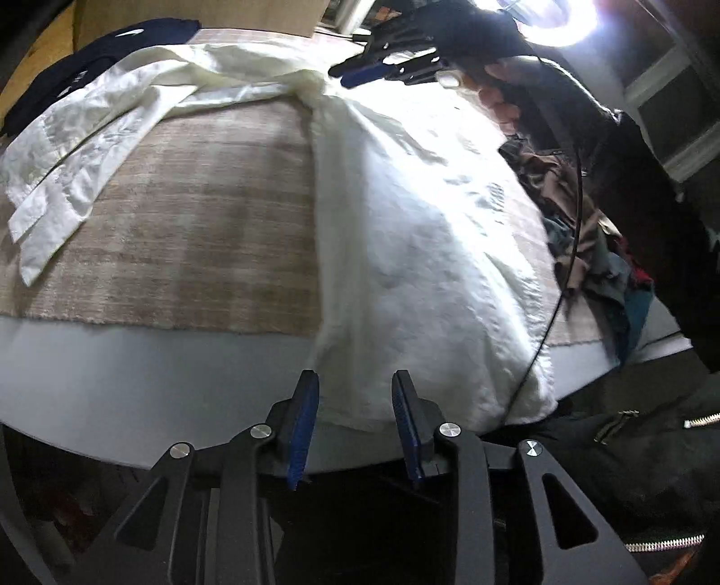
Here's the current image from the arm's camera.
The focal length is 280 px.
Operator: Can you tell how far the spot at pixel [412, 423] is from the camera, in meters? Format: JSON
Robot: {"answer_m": 0.081}
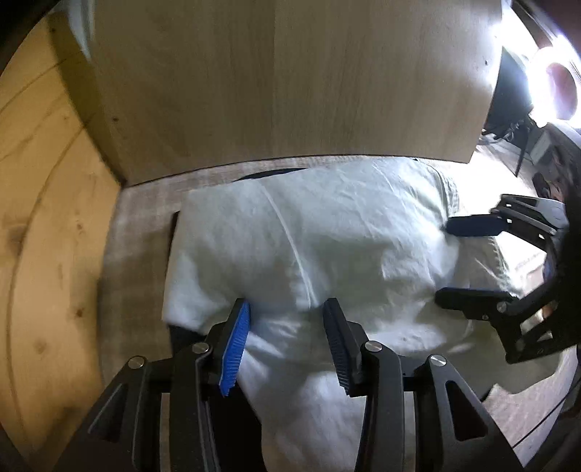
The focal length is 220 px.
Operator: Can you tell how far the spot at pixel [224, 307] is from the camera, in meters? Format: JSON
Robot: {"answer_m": 0.111}
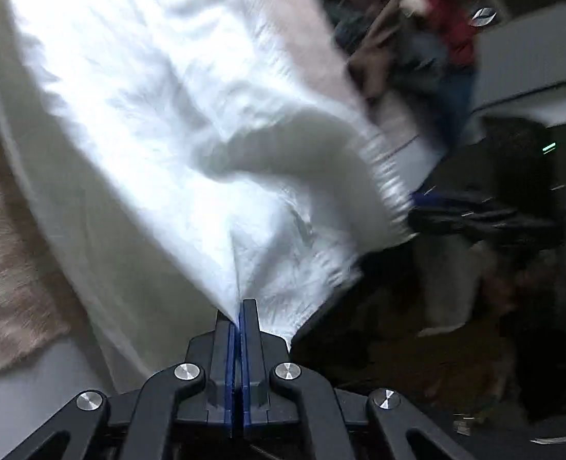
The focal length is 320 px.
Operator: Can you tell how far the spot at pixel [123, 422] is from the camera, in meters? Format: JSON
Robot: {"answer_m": 0.057}
